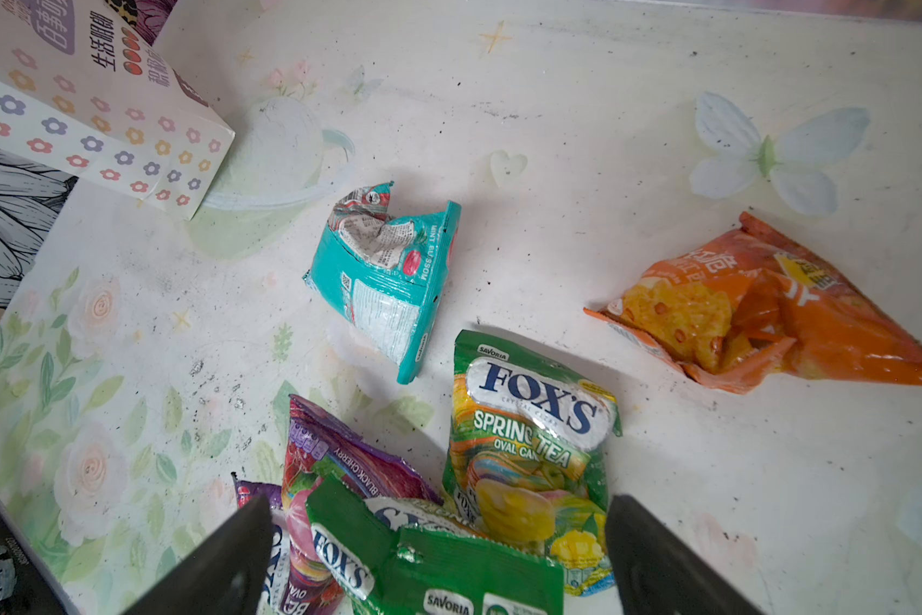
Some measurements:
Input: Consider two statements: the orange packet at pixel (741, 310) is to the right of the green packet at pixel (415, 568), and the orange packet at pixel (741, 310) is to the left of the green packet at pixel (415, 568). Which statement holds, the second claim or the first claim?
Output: the first claim
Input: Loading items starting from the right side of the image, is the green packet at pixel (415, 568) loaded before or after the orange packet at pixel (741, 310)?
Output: after
